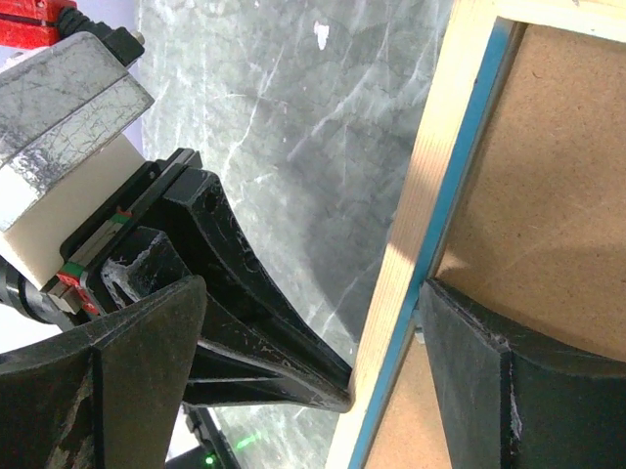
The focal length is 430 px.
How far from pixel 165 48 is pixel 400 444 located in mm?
356

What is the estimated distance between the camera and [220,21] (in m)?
0.270

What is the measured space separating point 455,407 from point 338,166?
0.398 feet

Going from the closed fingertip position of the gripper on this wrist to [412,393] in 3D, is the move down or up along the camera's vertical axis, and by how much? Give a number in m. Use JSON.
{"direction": "down", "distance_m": 0.047}

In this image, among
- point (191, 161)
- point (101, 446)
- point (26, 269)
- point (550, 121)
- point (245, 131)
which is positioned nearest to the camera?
point (101, 446)

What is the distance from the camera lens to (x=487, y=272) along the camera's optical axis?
12.9cm

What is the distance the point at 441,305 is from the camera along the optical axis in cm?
12.0

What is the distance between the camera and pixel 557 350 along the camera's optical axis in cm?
8.0

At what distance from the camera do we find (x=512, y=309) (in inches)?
4.90

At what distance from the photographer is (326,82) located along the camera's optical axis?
19.4cm

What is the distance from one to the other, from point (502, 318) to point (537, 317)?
0.086 feet

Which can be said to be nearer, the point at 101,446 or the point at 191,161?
the point at 101,446

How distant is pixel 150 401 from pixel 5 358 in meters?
0.036

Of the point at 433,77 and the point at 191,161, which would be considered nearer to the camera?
the point at 433,77

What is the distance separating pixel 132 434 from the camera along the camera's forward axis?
96mm

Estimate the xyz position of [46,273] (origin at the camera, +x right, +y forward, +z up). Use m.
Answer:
(-0.083, 0.135, -0.012)

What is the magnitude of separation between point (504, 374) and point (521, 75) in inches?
3.10

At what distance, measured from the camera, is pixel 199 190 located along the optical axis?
0.521 ft

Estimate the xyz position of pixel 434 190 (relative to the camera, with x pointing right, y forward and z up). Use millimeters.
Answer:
(40, 137, 15)

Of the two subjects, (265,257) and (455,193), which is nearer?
(455,193)

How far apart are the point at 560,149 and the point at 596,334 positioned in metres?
0.048

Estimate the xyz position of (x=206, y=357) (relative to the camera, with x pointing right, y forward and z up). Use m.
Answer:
(-0.047, 0.188, -0.054)

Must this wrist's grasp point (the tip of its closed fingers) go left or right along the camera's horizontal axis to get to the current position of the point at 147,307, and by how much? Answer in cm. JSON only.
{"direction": "left", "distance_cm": 4.3}

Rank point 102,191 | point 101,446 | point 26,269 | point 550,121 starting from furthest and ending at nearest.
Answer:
1. point 102,191
2. point 26,269
3. point 550,121
4. point 101,446

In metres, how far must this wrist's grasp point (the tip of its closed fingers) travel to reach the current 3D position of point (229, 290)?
0.044

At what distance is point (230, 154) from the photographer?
11.87 inches

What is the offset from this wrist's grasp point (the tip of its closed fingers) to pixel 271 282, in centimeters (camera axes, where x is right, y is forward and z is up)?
(-1.8, 3.7, -0.3)
